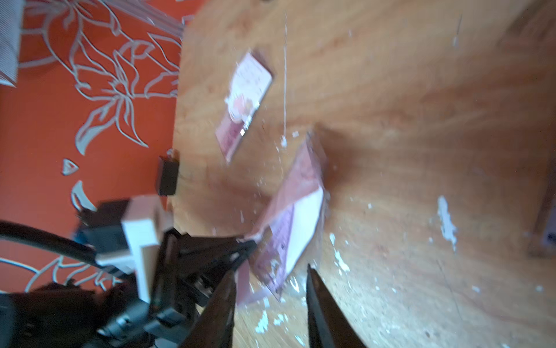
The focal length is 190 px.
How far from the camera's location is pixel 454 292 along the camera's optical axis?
0.413ft

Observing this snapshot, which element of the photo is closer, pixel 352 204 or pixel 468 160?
pixel 468 160

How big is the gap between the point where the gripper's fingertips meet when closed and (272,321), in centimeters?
20.0

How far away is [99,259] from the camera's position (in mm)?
163

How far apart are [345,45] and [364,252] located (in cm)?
18.8

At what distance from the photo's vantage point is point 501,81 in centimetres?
11.7

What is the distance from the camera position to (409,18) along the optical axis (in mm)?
157

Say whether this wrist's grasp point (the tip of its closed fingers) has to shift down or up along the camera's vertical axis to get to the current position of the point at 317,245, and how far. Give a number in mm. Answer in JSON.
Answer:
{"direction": "down", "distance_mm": 24}

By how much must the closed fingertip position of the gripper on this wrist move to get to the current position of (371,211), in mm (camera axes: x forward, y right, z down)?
(73, 86, -17)

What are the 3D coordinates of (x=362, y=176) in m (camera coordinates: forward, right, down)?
(0.176, 0.082, 0.005)

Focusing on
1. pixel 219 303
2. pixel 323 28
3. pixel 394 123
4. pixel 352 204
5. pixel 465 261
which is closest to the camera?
pixel 219 303

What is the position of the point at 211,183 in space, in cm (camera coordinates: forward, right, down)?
(41.8, -13.0, 2.7)

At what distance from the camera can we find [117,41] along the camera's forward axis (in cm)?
60.5

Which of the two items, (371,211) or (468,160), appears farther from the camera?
(371,211)

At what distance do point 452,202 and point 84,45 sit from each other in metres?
0.861

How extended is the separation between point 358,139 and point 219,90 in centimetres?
33.5

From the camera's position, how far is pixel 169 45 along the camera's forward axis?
0.697 metres

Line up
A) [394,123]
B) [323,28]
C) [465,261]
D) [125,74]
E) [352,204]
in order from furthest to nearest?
[125,74]
[323,28]
[352,204]
[394,123]
[465,261]

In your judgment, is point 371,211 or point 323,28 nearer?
point 371,211

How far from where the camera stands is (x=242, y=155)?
1.087 ft

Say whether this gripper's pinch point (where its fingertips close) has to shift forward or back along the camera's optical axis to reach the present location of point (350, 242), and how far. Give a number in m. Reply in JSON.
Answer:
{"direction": "forward", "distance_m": 0.085}

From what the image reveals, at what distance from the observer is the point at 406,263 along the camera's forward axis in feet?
0.481

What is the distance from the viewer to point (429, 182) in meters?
0.140

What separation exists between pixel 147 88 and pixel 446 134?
2.597 feet

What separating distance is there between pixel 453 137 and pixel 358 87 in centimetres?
8.4

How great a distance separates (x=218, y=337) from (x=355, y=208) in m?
0.149

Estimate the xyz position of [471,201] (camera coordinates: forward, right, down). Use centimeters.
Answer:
(12.3, 12.7, 1.9)
